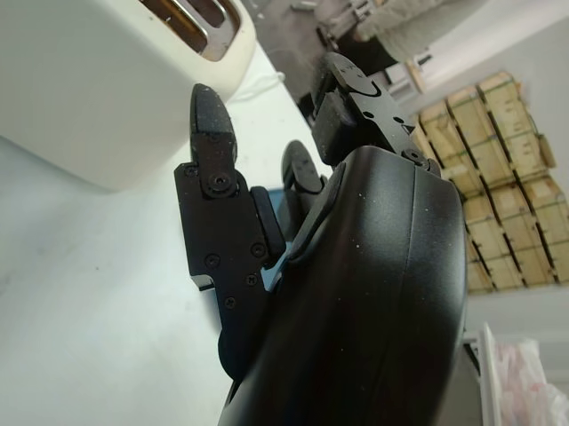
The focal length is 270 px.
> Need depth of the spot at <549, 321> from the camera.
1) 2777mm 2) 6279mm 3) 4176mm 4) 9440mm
1
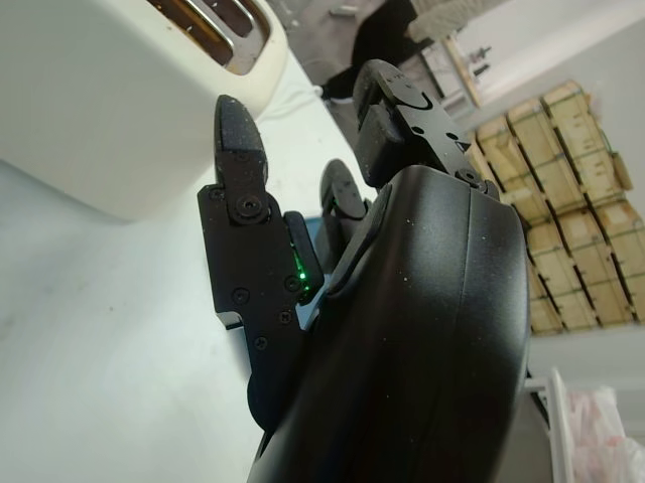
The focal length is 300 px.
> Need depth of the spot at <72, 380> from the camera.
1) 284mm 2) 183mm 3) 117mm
2
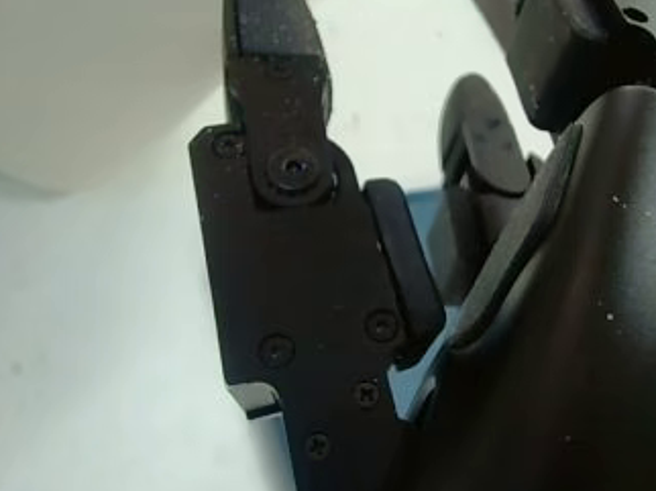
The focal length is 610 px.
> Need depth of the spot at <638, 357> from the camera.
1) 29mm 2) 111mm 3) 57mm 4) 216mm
3
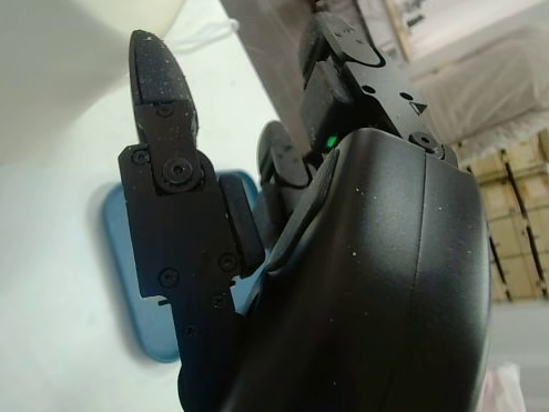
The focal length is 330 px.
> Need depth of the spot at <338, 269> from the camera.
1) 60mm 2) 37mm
1
